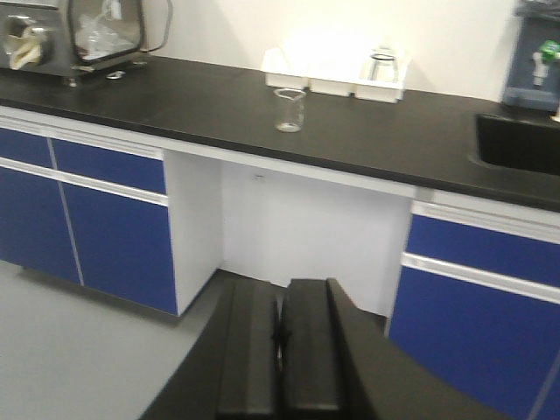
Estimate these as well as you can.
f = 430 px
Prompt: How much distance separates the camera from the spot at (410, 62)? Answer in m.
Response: about 1.509 m

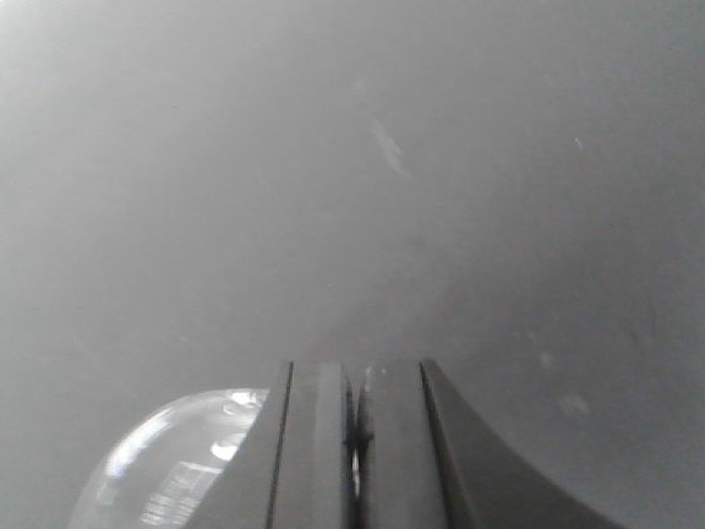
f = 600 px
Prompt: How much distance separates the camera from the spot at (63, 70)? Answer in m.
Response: about 0.426 m

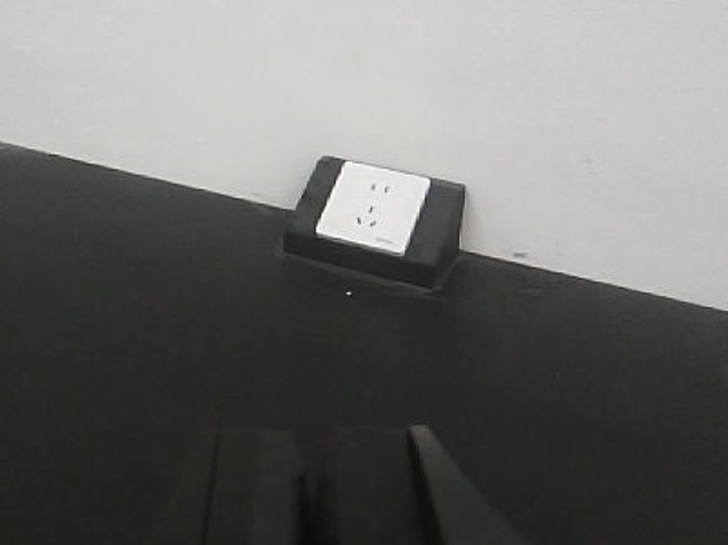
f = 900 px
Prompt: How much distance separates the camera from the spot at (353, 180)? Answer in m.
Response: about 0.819 m

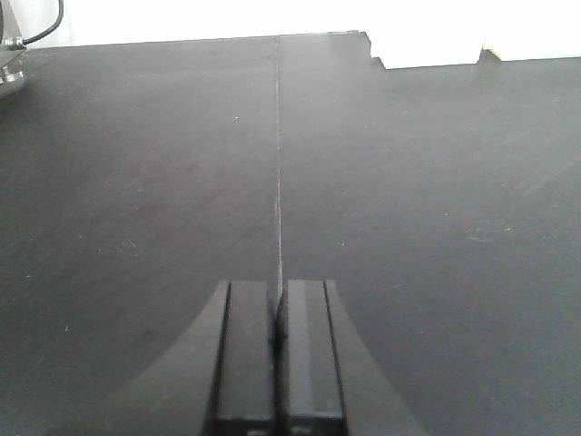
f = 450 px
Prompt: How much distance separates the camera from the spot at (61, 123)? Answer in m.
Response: about 0.543 m

